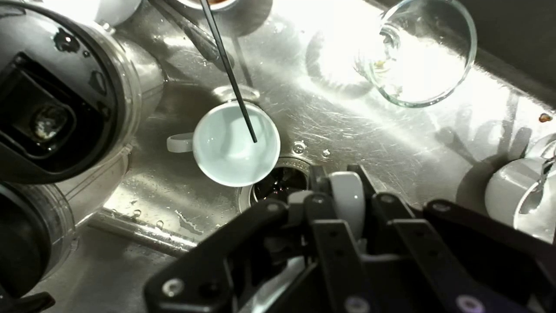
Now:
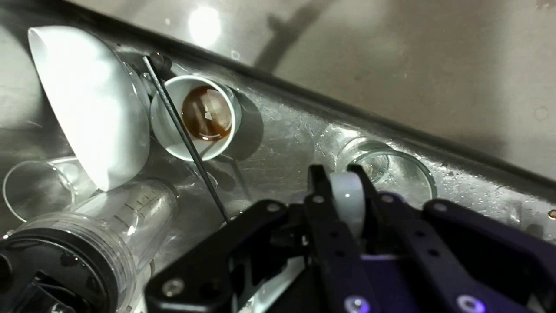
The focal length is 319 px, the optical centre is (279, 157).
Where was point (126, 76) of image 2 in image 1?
out of view
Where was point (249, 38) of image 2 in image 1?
out of view
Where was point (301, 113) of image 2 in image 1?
out of view
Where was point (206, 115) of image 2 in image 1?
out of view
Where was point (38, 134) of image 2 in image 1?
out of view
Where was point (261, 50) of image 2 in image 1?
out of view
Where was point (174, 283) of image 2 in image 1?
on the gripper
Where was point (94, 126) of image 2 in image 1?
out of view
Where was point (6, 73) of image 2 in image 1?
out of view
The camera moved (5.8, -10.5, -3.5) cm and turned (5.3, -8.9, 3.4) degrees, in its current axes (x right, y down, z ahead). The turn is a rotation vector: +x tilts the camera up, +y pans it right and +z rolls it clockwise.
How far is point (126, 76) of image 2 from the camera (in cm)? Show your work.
In image 1: out of view, so can't triangulate
Depth ~ 28.7 cm
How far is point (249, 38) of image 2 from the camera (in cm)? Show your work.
In image 1: out of view, so can't triangulate
Depth ~ 18.9 cm
